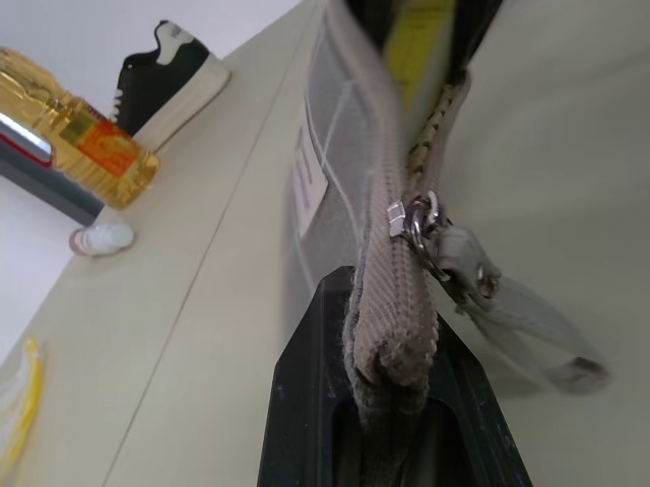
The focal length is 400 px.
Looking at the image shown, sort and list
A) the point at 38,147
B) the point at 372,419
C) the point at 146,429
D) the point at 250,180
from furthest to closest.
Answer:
the point at 38,147 > the point at 250,180 > the point at 146,429 > the point at 372,419

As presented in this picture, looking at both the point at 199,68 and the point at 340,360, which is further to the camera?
the point at 199,68

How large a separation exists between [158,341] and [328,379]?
0.268 meters

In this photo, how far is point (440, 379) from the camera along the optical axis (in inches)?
2.41

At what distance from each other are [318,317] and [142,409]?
0.240 m

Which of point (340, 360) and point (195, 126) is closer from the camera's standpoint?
point (340, 360)

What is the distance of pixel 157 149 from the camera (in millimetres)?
628

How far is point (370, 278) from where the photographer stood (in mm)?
65

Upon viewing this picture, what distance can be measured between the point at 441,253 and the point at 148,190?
1.813 ft

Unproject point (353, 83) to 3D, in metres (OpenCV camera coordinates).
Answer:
(0.007, -0.041, 0.101)

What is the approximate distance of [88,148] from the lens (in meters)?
0.508

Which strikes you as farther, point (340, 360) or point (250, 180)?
point (250, 180)

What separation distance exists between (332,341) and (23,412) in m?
0.425

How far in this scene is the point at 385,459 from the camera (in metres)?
0.062

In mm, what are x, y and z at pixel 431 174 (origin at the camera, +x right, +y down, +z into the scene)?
(23, -16, 87)

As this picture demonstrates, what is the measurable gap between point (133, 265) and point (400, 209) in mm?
412

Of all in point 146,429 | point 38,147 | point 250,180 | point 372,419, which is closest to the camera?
point 372,419

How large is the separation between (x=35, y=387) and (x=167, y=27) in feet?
1.557

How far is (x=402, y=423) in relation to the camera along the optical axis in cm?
6.0

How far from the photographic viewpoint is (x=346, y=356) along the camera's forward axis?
0.206 feet

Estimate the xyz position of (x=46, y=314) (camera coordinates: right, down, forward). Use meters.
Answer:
(-0.362, 0.089, 0.516)

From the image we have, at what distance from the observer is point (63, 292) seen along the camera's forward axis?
20.49 inches

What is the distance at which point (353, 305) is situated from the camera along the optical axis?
0.219 feet
